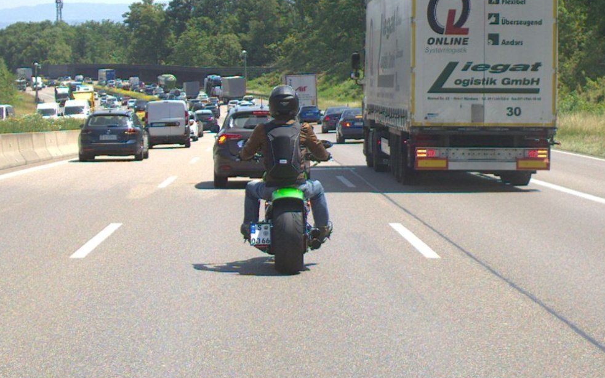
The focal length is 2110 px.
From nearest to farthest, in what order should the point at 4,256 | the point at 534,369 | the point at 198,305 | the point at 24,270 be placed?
1. the point at 534,369
2. the point at 198,305
3. the point at 24,270
4. the point at 4,256

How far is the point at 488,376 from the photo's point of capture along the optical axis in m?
11.7

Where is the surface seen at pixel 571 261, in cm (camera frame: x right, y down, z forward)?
(254, 68, 2001)

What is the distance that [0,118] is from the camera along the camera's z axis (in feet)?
178

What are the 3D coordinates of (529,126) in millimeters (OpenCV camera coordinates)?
(3868, -1054, 35900)

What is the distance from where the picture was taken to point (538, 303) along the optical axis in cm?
1580

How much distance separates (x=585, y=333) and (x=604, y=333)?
13cm

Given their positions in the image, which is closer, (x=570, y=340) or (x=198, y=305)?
(x=570, y=340)

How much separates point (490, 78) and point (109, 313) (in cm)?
2168

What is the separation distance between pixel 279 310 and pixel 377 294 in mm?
1649

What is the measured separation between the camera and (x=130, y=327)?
14.0 meters

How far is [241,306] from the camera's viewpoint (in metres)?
15.5

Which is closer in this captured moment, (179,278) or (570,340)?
(570,340)

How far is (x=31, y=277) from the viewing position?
1786 centimetres

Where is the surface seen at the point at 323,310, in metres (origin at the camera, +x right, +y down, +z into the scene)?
(0.15, 0.87, 15.21)

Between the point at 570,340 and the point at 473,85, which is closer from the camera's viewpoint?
the point at 570,340

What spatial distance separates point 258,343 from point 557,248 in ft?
29.7

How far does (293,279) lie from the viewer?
17.8m

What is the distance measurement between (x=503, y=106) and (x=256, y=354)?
78.0 ft

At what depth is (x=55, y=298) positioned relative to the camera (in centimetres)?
1598

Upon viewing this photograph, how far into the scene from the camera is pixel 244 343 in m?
13.1

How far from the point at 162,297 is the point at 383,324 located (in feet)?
8.10

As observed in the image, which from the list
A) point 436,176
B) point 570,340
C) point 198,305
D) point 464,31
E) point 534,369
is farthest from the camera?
point 436,176
